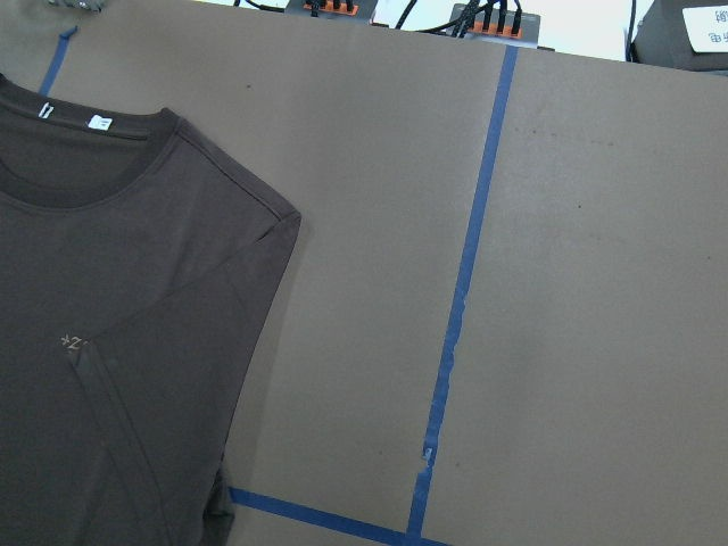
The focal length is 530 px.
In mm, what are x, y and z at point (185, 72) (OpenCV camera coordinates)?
(-161, -178, 471)

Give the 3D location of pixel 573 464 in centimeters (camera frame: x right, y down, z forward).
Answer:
(14.5, 13.4, 36.5)

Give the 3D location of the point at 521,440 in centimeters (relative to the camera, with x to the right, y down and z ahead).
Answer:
(11.0, 12.0, 37.2)

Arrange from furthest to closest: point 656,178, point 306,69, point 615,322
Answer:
point 306,69 → point 656,178 → point 615,322

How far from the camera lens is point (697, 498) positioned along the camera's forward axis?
1.162 feet

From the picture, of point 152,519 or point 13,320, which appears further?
point 13,320

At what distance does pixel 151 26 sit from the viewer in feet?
1.593

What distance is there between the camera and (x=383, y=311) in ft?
1.322

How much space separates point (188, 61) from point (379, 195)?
0.217 metres

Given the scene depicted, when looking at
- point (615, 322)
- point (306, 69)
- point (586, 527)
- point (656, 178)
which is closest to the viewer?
point (586, 527)

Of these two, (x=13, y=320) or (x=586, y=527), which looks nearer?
(x=586, y=527)

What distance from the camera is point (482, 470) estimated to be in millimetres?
369

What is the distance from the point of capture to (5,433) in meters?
0.398

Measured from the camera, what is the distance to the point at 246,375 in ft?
1.305

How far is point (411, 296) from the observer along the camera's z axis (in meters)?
0.404

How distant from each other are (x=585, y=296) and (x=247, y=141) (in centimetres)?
30.0

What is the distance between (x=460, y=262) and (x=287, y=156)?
16.9cm

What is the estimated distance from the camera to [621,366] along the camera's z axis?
14.95 inches

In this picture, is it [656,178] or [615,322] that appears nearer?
[615,322]

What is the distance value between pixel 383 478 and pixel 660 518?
0.188m

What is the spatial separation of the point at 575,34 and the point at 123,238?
1.618 feet

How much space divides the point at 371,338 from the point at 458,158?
163mm

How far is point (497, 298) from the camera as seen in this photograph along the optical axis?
0.399 meters
